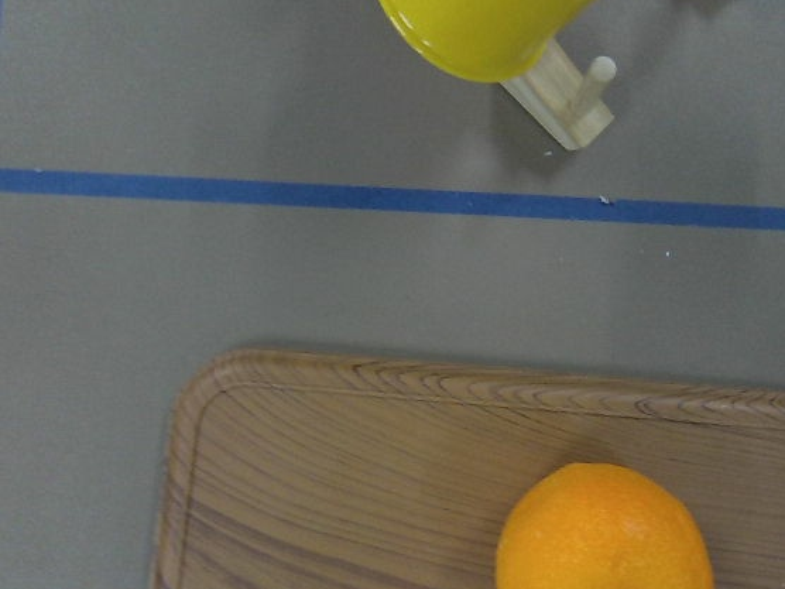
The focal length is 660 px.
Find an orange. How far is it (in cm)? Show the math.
Position in the image: (604, 557)
Edge pixels: (496, 552), (708, 552)
Span in the image = 708 - 496 = 212 px
Physical span ≈ 7.2 cm
Depth = focal length × physical span / span in the image = 660 × 7.2 / 212 = 22.4 cm
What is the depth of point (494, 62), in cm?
22.2
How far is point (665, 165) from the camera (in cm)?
28.6
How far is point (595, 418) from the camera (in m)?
0.27
